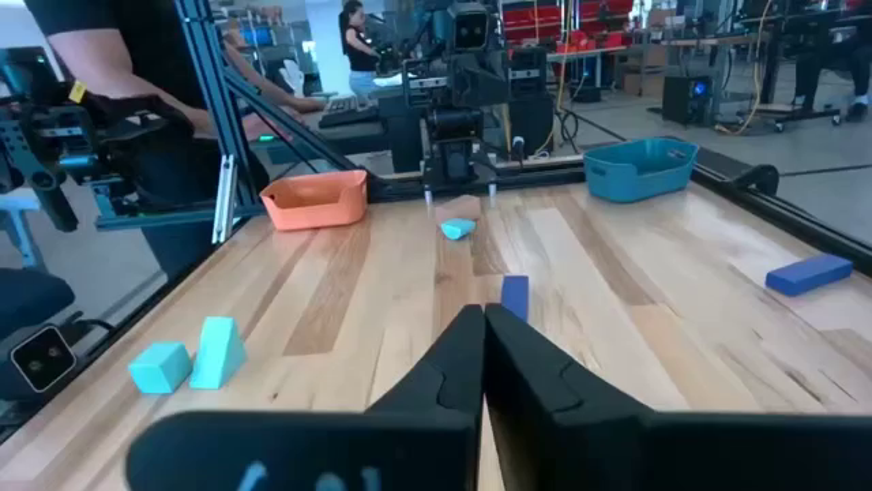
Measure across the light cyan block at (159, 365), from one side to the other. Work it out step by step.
Real span ≈ 4.1 cm
Opposite edges: (150, 347), (172, 391)
Span in the image = √((172 − 150)² + (391 − 347)²) = 49 px
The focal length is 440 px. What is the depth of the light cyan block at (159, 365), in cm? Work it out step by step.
Distance = focal length × real span / span in the image = 440 × 4.1 / 49 = 36.8 cm
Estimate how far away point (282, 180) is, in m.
0.730
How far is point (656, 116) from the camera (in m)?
4.431
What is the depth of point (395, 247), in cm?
57.7
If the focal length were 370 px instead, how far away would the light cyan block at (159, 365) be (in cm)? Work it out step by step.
Distance = focal length × real span / span in the image = 370 × 4.1 / 49 = 31.0 cm
